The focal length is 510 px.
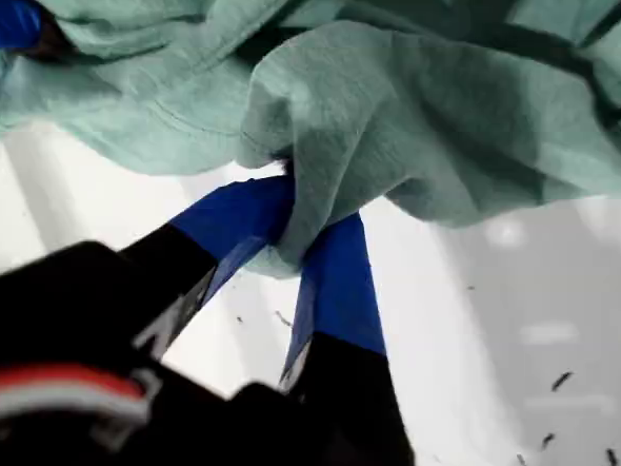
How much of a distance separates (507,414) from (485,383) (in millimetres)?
19

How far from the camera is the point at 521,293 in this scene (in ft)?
0.753

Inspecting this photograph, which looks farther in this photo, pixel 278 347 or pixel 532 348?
pixel 278 347

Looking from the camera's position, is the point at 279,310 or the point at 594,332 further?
the point at 279,310

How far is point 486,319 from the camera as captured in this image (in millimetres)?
242

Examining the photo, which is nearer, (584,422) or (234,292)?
(584,422)

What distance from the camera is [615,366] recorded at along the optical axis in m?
0.220

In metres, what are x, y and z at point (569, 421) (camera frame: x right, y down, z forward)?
(0.119, 0.087, 0.239)

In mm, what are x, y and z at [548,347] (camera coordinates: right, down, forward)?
(106, 51, 231)

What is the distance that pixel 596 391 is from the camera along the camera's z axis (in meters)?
0.228

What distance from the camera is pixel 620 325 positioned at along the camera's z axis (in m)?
0.214

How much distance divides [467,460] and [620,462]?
7.3 centimetres

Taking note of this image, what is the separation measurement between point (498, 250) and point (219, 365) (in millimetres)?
214

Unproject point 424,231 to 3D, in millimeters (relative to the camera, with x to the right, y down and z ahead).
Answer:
(54, -1, 242)

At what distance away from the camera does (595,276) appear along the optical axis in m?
0.212

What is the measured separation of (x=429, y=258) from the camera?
0.806ft

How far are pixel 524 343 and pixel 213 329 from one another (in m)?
0.199

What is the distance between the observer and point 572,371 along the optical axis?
231 millimetres

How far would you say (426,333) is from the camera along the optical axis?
0.261 m

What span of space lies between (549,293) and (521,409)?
6.5 cm
